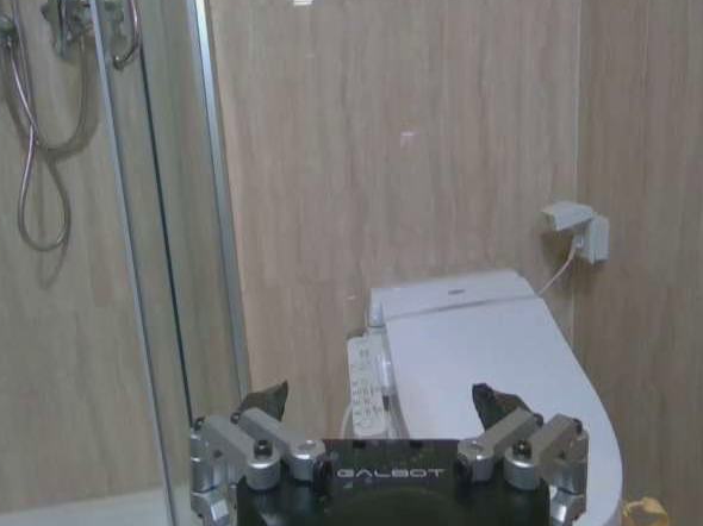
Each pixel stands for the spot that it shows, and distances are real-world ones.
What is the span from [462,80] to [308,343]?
756 mm

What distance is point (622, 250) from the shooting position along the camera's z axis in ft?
3.323

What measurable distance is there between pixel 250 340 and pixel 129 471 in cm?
49.3

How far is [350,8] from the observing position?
1.130 m

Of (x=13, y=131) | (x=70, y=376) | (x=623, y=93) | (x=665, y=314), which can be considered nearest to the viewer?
(x=665, y=314)

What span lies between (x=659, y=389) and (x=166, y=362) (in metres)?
1.144

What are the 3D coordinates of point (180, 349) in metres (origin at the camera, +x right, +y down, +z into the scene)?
(-0.352, 0.134, 0.805)

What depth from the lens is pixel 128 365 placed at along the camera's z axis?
1185 mm

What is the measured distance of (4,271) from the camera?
1134 mm

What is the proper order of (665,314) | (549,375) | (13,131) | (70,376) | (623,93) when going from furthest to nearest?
(70,376) > (13,131) > (623,93) > (665,314) > (549,375)

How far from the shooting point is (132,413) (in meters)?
1.201

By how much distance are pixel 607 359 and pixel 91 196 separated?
1.530m

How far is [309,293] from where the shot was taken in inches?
46.72

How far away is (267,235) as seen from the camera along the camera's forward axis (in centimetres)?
117.1

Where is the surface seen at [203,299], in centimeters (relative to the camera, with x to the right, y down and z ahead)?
(-36.3, 6.8, 95.7)

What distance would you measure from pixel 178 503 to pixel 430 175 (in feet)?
2.942

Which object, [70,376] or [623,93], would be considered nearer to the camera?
[623,93]

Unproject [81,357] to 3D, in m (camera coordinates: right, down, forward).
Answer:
(-0.808, 0.214, 1.176)

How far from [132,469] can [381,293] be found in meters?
0.893

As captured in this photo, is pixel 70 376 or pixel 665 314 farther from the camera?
pixel 70 376

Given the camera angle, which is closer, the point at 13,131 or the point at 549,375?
the point at 549,375

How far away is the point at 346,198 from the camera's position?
1.158 metres

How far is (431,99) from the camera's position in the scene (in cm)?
113.1
